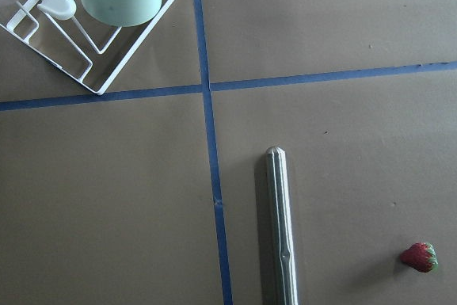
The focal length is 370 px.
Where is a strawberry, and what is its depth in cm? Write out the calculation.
Location: (420, 257)
Edges: (409, 266), (433, 249)
Size in pixels = sqrt((433 - 409)^2 + (266 - 249)^2) = 29 px
Real size ≈ 3.2 cm
Depth = focal length * real size / size in pixels = 370 * 3.2 / 29 = 40.8 cm
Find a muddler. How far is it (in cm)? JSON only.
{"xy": [280, 230], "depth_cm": 40.4}
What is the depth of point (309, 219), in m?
0.422
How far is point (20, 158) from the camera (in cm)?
41.1
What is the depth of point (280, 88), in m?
0.438
